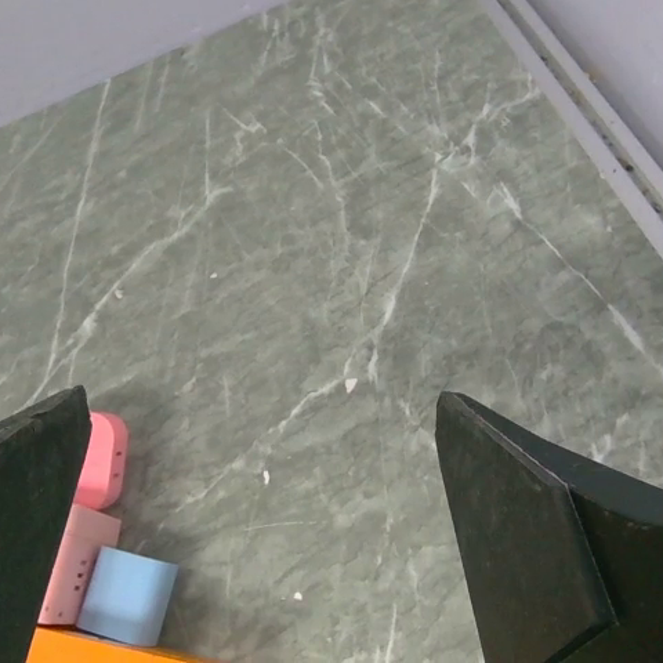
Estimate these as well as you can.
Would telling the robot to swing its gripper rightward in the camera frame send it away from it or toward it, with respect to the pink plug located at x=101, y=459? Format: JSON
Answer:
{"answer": "away from it"}
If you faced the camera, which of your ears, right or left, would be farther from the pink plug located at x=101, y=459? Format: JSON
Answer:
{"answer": "left"}
